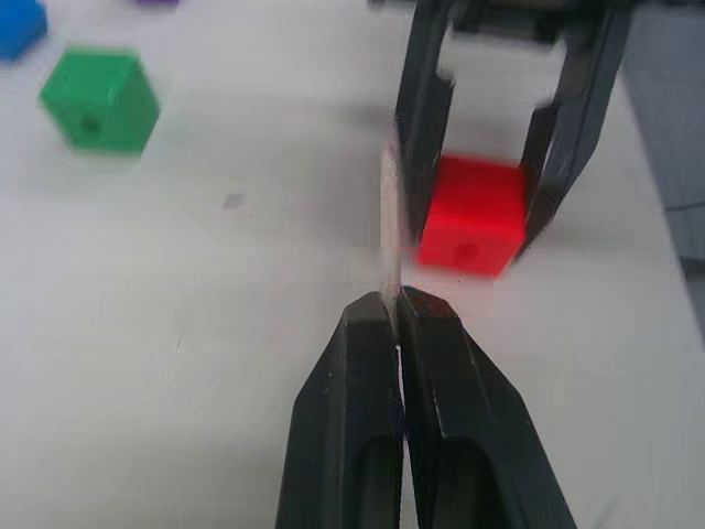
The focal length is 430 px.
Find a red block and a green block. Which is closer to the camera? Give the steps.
Red block: at (474, 231), depth ≈ 12.4 cm
Green block: at (99, 98), depth ≈ 15.4 cm
Depths: 12.4 < 15.4
Answer: red block
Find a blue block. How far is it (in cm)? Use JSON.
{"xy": [23, 17], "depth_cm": 19.6}
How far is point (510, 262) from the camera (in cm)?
14.7
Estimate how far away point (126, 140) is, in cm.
17.2
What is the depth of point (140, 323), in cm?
13.8
